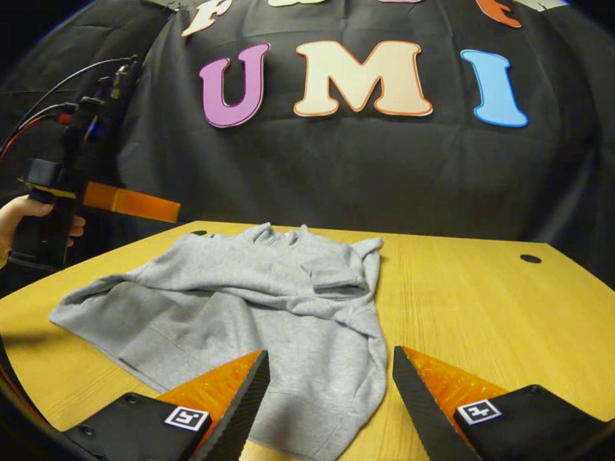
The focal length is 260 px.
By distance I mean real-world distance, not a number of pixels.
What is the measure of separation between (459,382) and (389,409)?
111 mm

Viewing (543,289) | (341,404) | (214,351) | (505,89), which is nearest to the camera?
(341,404)

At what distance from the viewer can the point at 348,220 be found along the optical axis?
714 millimetres

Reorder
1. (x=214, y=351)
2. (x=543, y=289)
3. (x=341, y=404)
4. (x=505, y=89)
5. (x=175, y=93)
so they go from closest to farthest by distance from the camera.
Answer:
(x=341, y=404) → (x=214, y=351) → (x=543, y=289) → (x=505, y=89) → (x=175, y=93)

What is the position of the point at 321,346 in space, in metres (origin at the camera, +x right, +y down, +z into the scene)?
(0.013, 0.134, 0.237)

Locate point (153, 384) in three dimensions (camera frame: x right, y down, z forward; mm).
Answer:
(-152, 161, 164)

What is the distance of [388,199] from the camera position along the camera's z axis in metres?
0.66

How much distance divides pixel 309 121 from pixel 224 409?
72.3cm

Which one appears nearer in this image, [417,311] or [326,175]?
[417,311]

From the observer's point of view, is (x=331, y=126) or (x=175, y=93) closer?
(x=331, y=126)

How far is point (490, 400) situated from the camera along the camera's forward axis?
5.6cm

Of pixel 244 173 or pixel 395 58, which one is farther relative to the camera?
pixel 244 173

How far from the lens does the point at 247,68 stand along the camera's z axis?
2.116ft

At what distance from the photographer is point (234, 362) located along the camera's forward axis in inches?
4.80

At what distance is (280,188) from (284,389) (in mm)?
648

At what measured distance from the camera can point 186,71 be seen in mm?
724

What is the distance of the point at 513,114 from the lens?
1.513ft

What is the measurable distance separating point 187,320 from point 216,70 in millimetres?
886

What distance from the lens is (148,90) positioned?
2.653 ft

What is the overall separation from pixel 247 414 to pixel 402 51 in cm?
84.2

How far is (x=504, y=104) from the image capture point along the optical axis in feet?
1.52

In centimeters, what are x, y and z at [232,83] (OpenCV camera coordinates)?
(-25.8, -54.9, 68.5)

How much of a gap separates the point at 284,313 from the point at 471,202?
58.9cm
